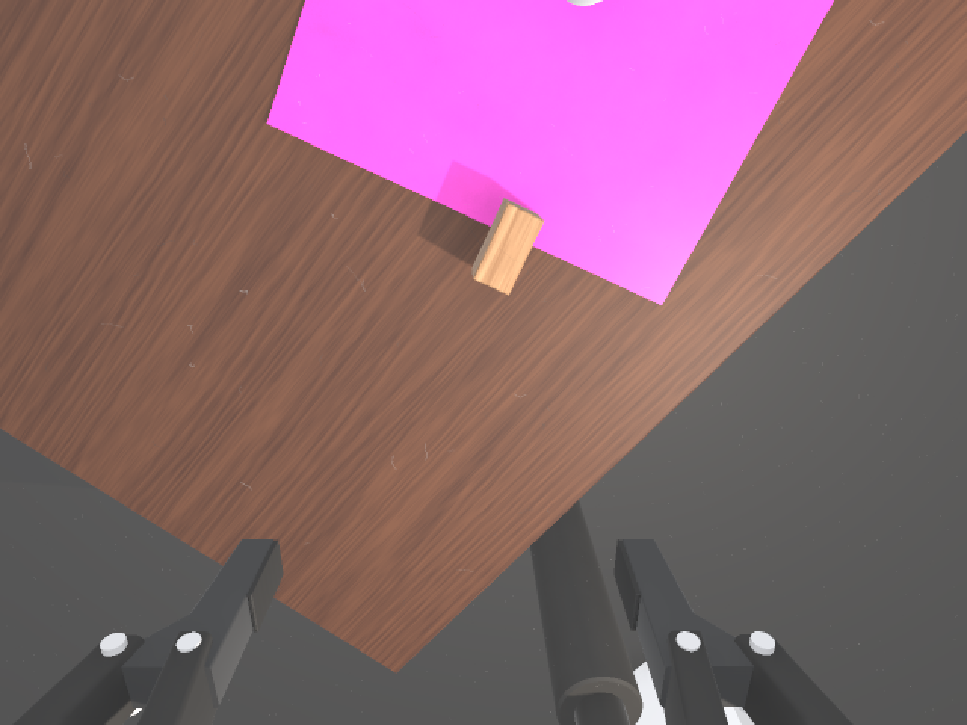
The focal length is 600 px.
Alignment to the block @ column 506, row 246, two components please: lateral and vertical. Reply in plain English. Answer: Needs 2.8 centimeters to the right and 2.5 centimeters up to point at the block @ column 506, row 246.
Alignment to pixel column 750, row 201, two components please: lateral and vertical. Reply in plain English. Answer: Needs 22.0 centimeters to the right and 5.0 centimeters up to point at pixel column 750, row 201.
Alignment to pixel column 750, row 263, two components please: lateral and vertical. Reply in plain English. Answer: Needs 22.7 centimeters to the right and 0.1 centimeters up to point at pixel column 750, row 263.
